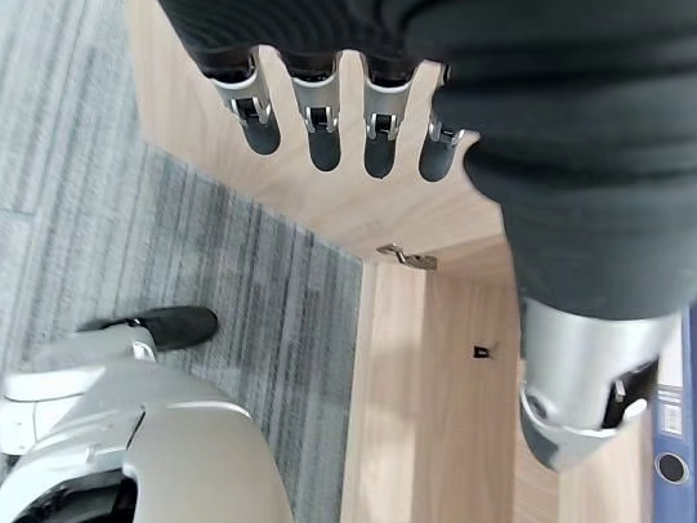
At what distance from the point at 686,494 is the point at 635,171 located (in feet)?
1.495

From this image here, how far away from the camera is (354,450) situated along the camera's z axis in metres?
0.690

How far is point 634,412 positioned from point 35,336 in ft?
2.239

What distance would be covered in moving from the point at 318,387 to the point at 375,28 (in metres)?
0.701

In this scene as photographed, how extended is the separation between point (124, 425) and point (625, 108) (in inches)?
9.41

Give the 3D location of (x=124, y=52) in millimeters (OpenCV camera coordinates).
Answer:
(-348, -326, 640)

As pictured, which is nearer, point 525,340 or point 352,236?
point 525,340

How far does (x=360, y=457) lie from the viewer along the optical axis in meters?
0.671

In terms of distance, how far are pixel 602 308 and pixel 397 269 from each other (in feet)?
2.152

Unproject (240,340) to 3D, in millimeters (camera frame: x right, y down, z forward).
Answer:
(-179, 131, 666)

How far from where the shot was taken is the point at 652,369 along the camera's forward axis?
68mm

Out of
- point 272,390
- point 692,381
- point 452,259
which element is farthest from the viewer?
point 272,390

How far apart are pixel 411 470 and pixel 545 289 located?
0.723 m

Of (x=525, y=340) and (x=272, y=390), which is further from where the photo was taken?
(x=272, y=390)

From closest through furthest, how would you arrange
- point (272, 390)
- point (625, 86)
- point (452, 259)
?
point (625, 86)
point (452, 259)
point (272, 390)

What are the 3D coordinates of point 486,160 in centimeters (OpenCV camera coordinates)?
(2.1, -1.5, 6.1)

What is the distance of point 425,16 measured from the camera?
2.11 inches

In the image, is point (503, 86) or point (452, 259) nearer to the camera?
point (503, 86)

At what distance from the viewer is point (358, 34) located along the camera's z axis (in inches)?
2.79

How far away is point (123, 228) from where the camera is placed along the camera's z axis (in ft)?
2.004

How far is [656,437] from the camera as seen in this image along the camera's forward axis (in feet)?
1.242

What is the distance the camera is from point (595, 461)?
0.347 metres

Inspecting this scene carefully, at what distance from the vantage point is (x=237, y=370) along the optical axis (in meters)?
0.660
